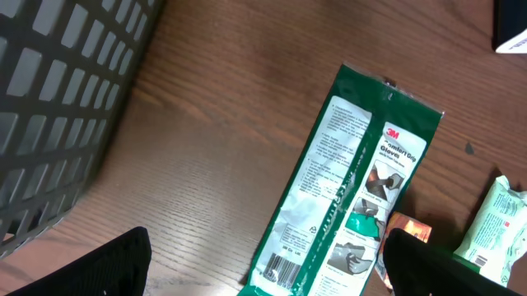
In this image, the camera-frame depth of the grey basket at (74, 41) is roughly 16.8cm.
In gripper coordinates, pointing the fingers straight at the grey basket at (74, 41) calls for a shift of 12.1cm to the left and 5.9cm up.
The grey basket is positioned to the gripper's left.
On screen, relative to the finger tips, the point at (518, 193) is higher.
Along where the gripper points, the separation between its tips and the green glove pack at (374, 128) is 22.0cm.
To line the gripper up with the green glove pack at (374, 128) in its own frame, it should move 12.7cm to the right and 4.4cm down.
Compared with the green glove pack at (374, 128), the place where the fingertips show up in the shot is lower.
